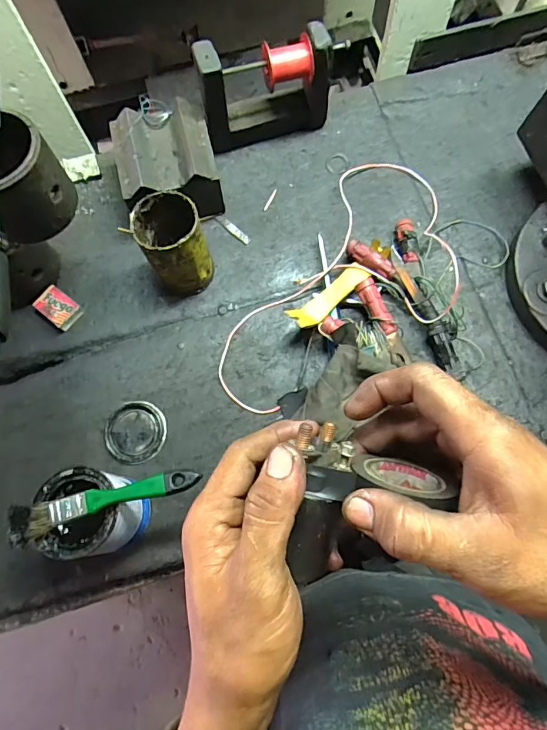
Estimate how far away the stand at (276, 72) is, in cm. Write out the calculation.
Edge pixels: (202, 98), (332, 69)
True size parallel to the image plane ≈ 17.3 cm
Size in the image = sqrt((332 - 202)^2 + (98 - 69)^2) = 133 px
Focal length ≈ 440 px
Distance from the camera = focal length * true size / size in the image = 440 * 17.3 / 133 = 57.2 cm
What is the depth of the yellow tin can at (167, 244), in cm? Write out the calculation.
Edge pixels: (148, 194), (204, 289)
True size parallel to the image plane ≈ 13.3 cm
Size in the image = sqrt((204 - 148)^2 + (289 - 194)^2) = 110 px
Distance from the camera = focal length * true size / size in the image = 440 * 13.3 / 110 = 53.2 cm
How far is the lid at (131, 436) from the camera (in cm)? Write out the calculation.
Edge pixels: (103, 433), (167, 433)
True size parallel to the image plane ≈ 7.8 cm
Size in the image = 167 - 103 = 64 px
Distance from the camera = focal length * true size / size in the image = 440 * 7.8 / 64 = 53.6 cm
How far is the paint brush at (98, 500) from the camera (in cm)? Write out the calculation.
Edge pixels: (8, 523), (198, 482)
True size parallel to the image plane ≈ 18.0 cm
Size in the image = sqrt((198 - 8)^2 + (523 - 482)^2) = 194 px
Distance from the camera = focal length * true size / size in the image = 440 * 18.0 / 194 = 40.8 cm
